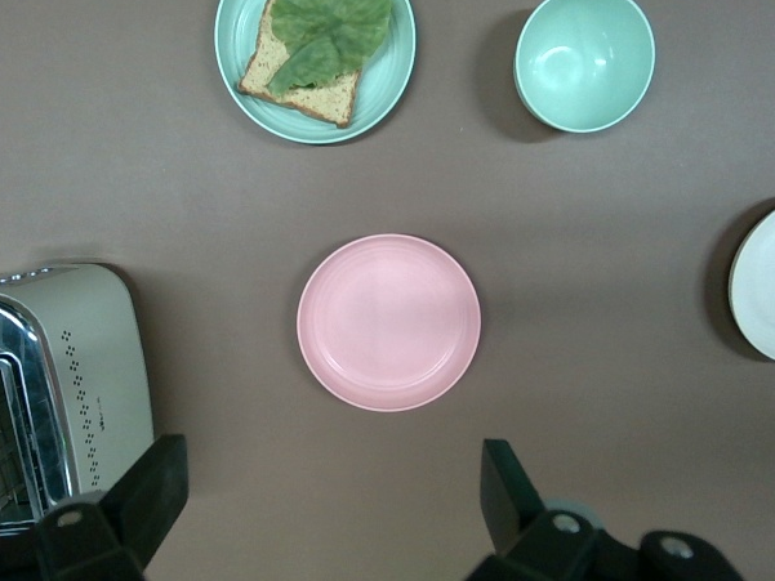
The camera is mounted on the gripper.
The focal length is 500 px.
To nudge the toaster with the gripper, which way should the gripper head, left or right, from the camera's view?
left
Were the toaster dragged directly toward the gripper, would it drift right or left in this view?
right
